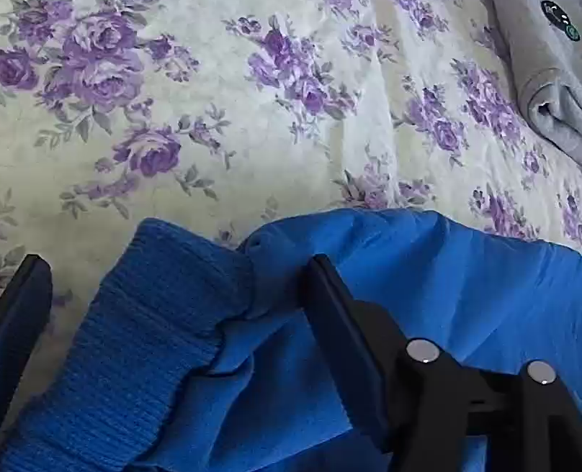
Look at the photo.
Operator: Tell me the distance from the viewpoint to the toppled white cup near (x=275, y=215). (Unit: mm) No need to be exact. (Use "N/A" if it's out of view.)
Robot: N/A
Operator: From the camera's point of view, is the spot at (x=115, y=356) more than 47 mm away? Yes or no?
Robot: Yes
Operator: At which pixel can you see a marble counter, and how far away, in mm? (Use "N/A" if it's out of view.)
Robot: N/A
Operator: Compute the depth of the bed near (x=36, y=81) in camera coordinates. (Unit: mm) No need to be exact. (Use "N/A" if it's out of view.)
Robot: 129
